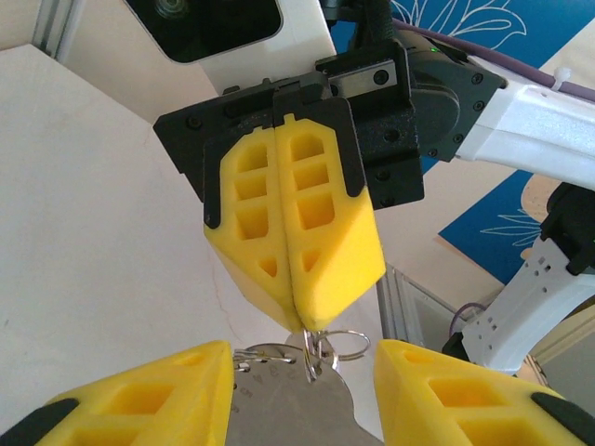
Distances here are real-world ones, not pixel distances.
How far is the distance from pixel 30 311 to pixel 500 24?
2.295ft

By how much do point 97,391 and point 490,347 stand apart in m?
0.501

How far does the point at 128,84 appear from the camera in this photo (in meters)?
0.639

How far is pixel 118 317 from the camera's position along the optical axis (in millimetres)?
360

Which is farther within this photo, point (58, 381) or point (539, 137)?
point (58, 381)

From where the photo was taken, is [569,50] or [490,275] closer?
[569,50]

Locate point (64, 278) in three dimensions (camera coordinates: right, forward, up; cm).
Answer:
(-22.7, 35.2, -5.4)

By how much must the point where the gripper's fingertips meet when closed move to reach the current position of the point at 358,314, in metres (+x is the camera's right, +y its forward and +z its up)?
(0.101, 0.529, -0.122)

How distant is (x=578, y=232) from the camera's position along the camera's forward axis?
1.119 feet

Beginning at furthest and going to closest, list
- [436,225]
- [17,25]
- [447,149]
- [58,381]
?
1. [436,225]
2. [17,25]
3. [58,381]
4. [447,149]

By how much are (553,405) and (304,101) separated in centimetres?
10.4

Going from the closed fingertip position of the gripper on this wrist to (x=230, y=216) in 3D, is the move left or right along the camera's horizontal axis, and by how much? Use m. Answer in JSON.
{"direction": "left", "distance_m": 0.022}

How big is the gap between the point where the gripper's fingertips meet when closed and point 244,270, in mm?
28

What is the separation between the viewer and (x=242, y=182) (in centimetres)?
11.5

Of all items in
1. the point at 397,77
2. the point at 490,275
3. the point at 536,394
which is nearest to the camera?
the point at 536,394

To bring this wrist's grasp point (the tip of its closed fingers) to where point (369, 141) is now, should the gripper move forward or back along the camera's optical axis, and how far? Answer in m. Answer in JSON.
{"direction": "forward", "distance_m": 0.057}

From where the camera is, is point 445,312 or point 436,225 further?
point 445,312

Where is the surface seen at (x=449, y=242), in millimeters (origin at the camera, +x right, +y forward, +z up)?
(324, 780, -42)

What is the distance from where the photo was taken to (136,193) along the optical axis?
1.586 ft

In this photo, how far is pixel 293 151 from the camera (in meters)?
0.117

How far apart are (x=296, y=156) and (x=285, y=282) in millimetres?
43

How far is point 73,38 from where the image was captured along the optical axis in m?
0.602

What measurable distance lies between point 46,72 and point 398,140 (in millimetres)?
587

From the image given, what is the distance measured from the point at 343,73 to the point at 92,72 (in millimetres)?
651

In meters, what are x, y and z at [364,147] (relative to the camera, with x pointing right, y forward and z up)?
(0.028, 0.152, 0.031)

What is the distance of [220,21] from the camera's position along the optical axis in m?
0.115

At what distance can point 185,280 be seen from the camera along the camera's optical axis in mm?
443
